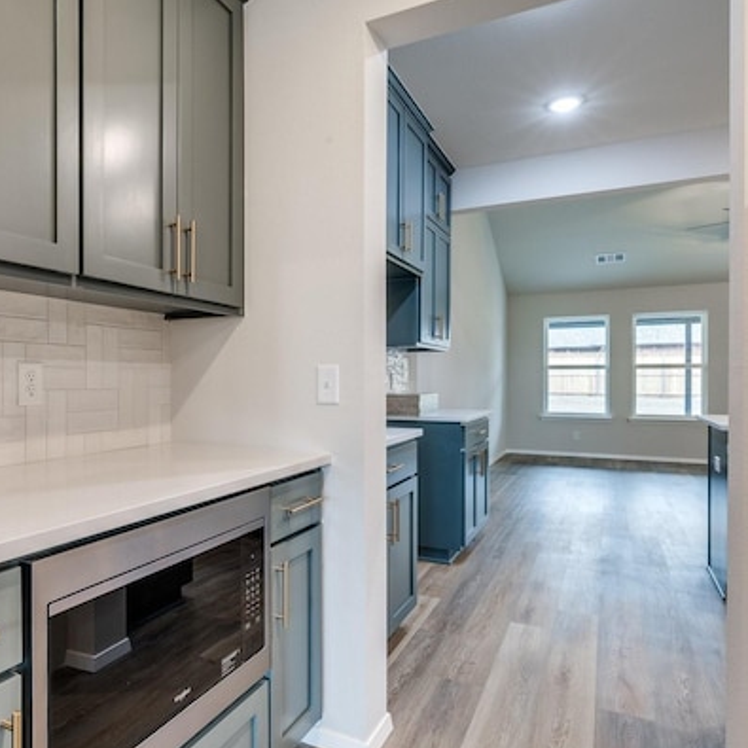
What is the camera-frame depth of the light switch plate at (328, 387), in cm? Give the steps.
Edges: (328, 364), (328, 405)
Real span parallel to the image plane ≈ 12.9 cm
Span in the image = 405 - 364 = 41 px
Focal length ≈ 570 px
Distance from the camera = focal length * real span / span in the image = 570 * 12.9 / 41 = 179.3 cm
